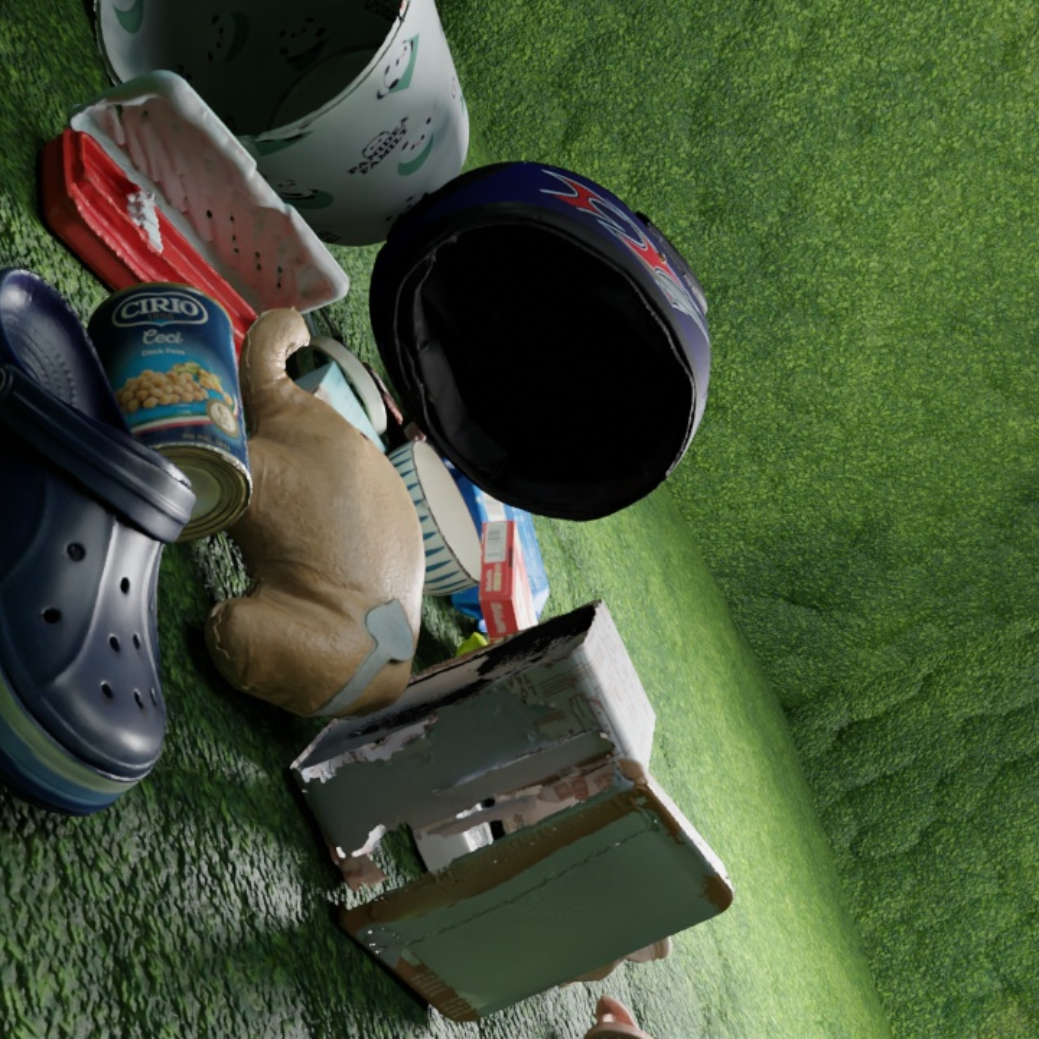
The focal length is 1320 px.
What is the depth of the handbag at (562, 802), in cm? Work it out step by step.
Edges: (543, 785), (615, 970)
Actual span: about 15.2 cm
Span in the image = sqrt((615 - 543)^2 + (970 - 785)^2) = 199 px
Depth = focal length * actual span / span in the image = 1320 * 15.2 / 199 = 100.8 cm
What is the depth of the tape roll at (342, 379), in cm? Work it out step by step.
Edges: (306, 346), (386, 407)
Actual span: about 7.2 cm
Span in the image = sqrt((386 - 306)^2 + (407 - 346)^2) = 101 px
Depth = focal length * actual span / span in the image = 1320 * 7.2 / 101 = 94.1 cm
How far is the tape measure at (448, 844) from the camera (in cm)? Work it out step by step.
Edges: (417, 851), (488, 822)
Actual span: about 4.8 cm
Span in the image = sqrt((488 - 417)^2 + (851 - 822)^2) = 77 px
Depth = focal length * actual span / span in the image = 1320 * 4.8 / 77 = 82.3 cm
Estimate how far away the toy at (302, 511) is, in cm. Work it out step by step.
Edges: (300, 313), (250, 696)
Actual span: about 21.0 cm
Span in the image = sqrt((300 - 250)^2 + (696 - 313)^2) = 386 px
Depth = focal length * actual span / span in the image = 1320 * 21.0 / 386 = 71.8 cm
